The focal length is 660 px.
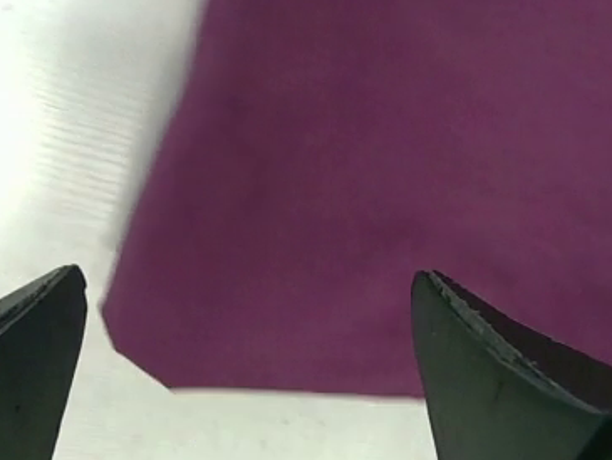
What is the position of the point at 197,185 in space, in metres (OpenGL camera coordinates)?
(-0.046, 0.019, -0.275)

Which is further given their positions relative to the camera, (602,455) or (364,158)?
(364,158)

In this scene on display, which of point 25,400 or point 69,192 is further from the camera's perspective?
point 69,192

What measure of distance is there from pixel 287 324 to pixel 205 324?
3.8cm

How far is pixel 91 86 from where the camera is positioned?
0.31 meters

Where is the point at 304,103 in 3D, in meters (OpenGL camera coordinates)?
(-0.001, 0.054, -0.279)

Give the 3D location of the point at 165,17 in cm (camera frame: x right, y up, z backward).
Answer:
(-6.7, 10.0, -30.4)

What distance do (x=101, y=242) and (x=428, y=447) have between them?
26.5cm

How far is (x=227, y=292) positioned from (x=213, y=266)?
1.5 centimetres

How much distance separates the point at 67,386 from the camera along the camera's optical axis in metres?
0.13

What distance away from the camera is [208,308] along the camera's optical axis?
0.987 feet

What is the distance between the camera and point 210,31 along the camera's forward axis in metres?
0.26

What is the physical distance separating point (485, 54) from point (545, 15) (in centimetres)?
3.2

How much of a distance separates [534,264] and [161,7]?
0.22 meters

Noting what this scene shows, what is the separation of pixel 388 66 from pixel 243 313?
12.7cm

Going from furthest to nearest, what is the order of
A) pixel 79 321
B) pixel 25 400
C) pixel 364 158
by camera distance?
pixel 364 158 > pixel 79 321 > pixel 25 400

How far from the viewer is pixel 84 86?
1.011 feet

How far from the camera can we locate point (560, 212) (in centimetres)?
33.6

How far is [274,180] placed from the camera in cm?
28.5

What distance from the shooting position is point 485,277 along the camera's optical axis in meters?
0.33

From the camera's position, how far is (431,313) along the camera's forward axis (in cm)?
13.5

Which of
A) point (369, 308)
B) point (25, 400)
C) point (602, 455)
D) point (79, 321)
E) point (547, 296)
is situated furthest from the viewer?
point (547, 296)

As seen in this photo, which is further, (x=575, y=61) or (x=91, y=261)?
(x=91, y=261)
